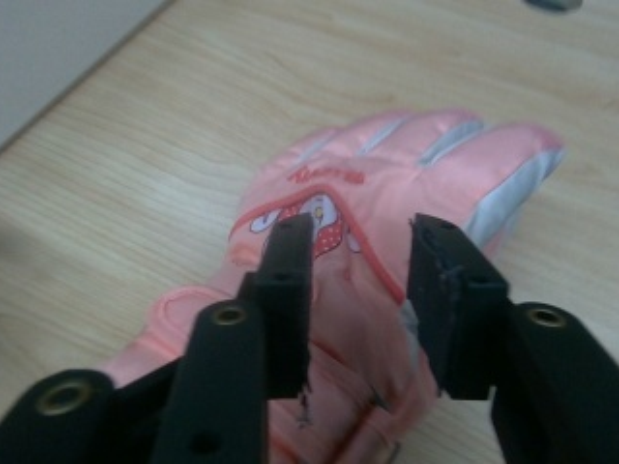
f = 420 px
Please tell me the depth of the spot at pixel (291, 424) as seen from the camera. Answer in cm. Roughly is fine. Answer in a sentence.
The distance from the camera to the spot at pixel (291, 424) is 9 cm.
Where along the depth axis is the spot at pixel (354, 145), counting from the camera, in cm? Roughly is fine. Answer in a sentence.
Looking through the camera, the spot at pixel (354, 145) is about 16 cm away.
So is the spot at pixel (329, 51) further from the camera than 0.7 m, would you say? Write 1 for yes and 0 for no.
0
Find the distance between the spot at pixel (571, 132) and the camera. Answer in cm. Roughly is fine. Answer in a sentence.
The distance from the camera to the spot at pixel (571, 132) is 25 cm.
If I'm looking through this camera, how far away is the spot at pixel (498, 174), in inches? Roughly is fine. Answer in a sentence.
The camera is separated from the spot at pixel (498, 174) by 5 in.
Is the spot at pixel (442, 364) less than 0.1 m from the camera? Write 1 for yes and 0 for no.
1
